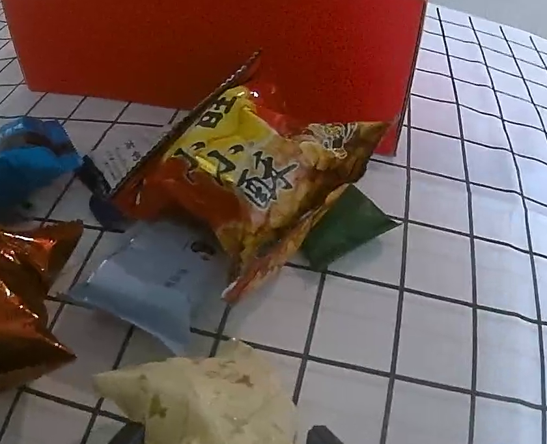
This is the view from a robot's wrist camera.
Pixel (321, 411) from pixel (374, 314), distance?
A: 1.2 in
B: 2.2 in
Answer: B
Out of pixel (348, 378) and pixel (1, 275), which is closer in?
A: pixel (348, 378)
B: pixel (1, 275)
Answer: B
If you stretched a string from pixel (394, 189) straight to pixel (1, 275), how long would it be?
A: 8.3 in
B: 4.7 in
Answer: A
